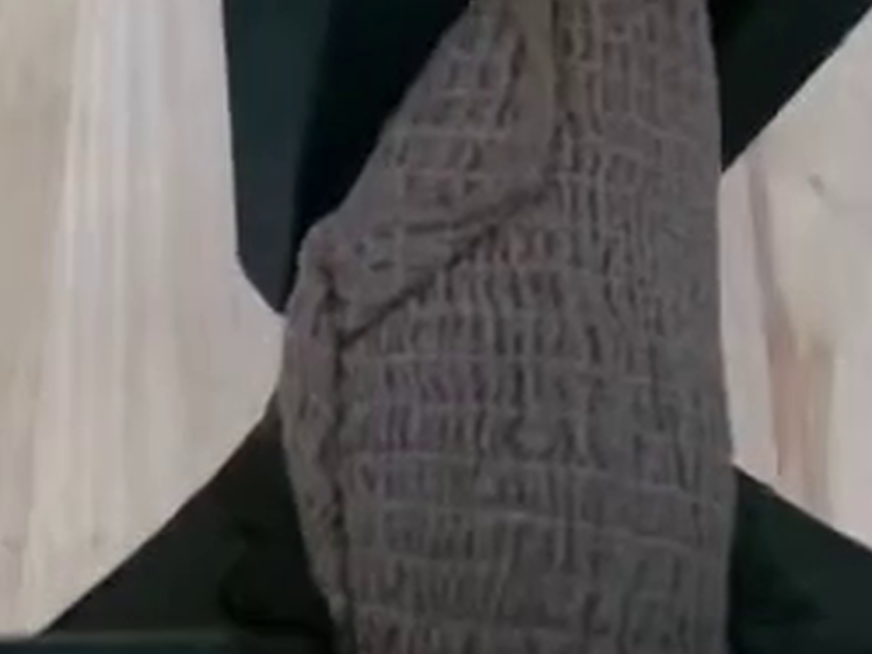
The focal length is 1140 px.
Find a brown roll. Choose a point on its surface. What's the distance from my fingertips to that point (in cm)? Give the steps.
Where the fingertips would meet: pixel (444, 395), depth ~ 11.0 cm
Brown roll: pixel (502, 470), depth ~ 6.5 cm
Forward = object depth - fingertip depth = 6.5 - 11.0 = -4.5 cm
Right of the fingertips ~ -0.1 cm
Down from the fingertips ~ -0.3 cm
Total distance = sqrt(forward**2 + right**2 + down**2) = sqrt((-4.5)**2 + (-0.1)**2 + (-0.3)**2) = 4.5 cm
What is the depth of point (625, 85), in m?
0.073
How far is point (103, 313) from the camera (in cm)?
20.5
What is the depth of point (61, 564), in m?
0.190
